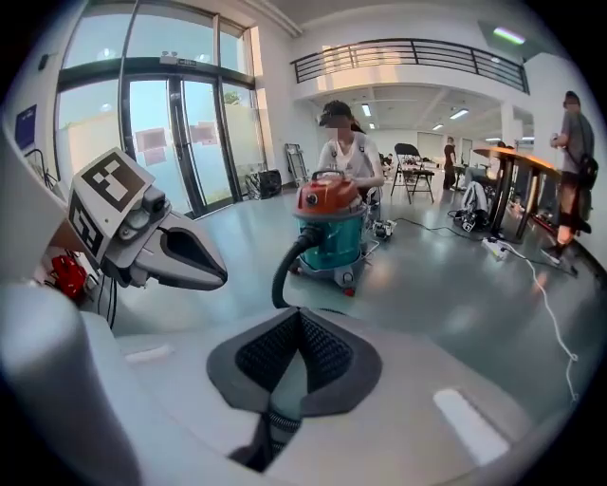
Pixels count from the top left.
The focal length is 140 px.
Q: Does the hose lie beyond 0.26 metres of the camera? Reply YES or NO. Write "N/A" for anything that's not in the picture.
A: YES
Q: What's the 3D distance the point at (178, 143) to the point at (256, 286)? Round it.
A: 2.4 metres
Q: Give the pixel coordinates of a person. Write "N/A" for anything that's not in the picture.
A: (346, 142)
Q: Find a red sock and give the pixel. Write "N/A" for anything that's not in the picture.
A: N/A
